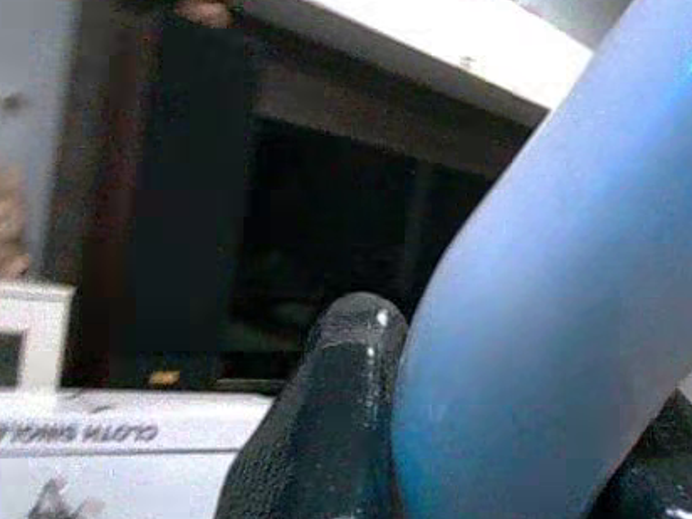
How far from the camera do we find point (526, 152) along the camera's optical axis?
0.196 feet

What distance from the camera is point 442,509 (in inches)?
2.35

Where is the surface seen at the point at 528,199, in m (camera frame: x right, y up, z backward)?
(0.016, 0.005, -0.057)

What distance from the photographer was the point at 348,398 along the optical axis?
6.7cm

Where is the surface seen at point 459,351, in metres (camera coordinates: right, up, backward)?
(0.010, -0.008, -0.060)

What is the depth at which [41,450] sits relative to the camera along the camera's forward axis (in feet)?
2.883

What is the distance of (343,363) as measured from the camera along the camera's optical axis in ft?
0.235

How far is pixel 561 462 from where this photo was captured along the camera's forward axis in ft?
0.188

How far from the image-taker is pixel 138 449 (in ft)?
3.001

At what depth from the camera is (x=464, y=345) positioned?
60 millimetres

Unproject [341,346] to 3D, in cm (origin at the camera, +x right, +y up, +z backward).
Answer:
(0.0, -0.9, -7.4)

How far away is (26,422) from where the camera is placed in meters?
0.881
